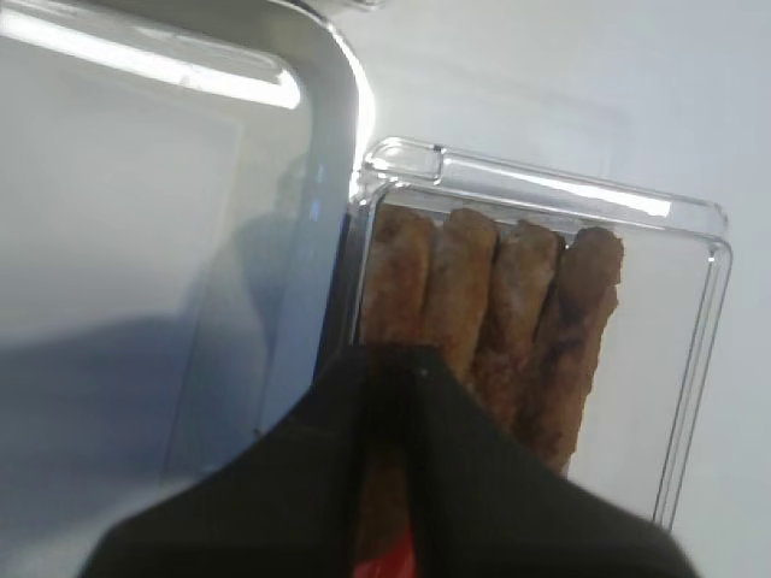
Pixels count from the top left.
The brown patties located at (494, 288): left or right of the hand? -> From what I can see, right.
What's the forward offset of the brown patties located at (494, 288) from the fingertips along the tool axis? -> 4.5 cm.
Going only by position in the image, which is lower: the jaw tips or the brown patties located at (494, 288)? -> In the image, the jaw tips appear lower than the brown patties located at (494, 288).
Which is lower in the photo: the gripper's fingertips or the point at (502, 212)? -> In the photo, the gripper's fingertips appear lower than the point at (502, 212).
